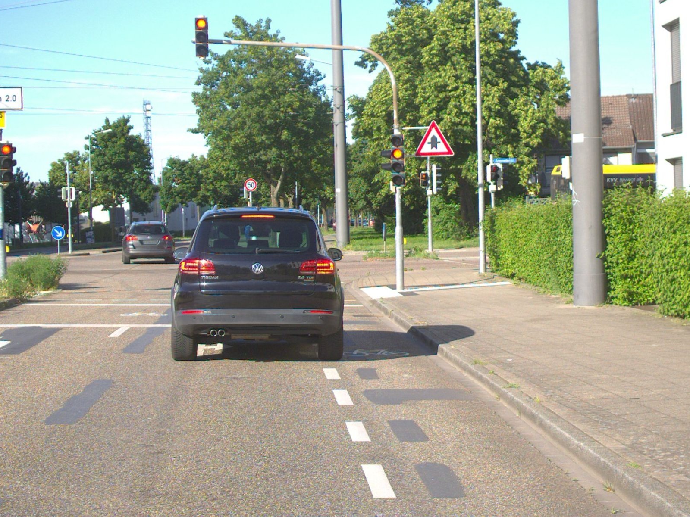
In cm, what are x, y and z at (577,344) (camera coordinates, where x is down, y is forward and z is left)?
(94, 1634, -256)

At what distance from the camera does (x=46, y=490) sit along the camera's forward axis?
8.32 meters

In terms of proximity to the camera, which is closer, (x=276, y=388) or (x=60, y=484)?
(x=60, y=484)

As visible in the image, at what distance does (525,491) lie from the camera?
8.43 m

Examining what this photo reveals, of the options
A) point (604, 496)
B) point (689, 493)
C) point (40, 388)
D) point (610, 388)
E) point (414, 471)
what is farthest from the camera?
point (40, 388)

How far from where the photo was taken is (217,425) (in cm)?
1084

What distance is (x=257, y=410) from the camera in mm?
11706

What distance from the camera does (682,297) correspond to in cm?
1923

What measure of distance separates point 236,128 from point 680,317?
197 ft

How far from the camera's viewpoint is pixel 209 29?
30386 millimetres

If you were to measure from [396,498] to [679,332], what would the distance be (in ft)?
32.4

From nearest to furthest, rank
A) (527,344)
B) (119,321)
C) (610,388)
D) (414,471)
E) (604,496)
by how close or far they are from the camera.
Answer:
(604,496)
(414,471)
(610,388)
(527,344)
(119,321)

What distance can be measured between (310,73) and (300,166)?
17.3 feet

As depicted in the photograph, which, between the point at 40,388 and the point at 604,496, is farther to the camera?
the point at 40,388

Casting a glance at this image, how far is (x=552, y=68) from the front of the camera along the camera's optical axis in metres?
61.5

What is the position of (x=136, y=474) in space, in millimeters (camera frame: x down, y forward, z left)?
(1289, 8849, 1251)

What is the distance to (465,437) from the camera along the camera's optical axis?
34.2 ft

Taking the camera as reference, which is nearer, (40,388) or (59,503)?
(59,503)

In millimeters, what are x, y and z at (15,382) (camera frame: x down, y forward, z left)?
(1149, 13773, 3075)

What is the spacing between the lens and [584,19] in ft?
72.4

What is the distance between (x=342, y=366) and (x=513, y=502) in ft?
24.3

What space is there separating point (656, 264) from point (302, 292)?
27.6 ft

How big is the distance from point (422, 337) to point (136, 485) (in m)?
11.4
